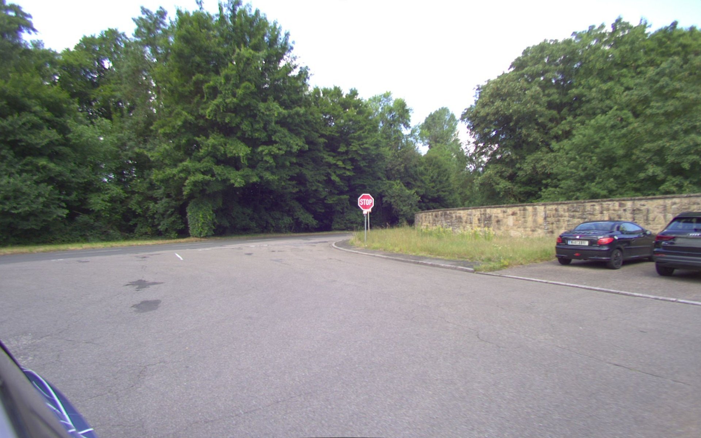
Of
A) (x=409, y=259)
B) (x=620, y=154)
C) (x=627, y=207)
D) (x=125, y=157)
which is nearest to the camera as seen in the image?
(x=409, y=259)

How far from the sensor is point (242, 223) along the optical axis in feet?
107

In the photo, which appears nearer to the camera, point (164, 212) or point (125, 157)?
point (125, 157)

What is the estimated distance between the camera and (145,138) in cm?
3339

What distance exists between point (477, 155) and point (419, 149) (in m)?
14.7

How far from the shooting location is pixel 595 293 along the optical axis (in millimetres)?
7306

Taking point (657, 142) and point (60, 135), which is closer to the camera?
point (657, 142)

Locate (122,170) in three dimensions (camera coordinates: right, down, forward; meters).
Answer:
(-19.02, -3.94, 31.07)

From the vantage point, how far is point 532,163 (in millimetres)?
33714

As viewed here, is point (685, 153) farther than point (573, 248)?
Yes

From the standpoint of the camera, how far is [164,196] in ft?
97.8

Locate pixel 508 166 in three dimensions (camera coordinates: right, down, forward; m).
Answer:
(17.41, -5.28, 38.81)

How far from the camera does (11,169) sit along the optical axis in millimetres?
22629

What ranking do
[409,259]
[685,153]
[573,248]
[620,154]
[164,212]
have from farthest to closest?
[164,212] > [620,154] > [685,153] > [409,259] > [573,248]

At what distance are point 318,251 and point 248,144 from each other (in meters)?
14.8

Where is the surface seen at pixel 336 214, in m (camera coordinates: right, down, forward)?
(-1.08, -0.47, 44.94)

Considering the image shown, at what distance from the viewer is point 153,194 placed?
3018 centimetres

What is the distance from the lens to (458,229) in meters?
24.8

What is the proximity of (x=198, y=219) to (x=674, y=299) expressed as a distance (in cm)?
2769

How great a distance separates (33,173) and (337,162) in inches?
1001

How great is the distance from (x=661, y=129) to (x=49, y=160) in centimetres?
4438

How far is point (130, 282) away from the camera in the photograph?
28.5 ft

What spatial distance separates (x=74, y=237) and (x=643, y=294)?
31.7 meters
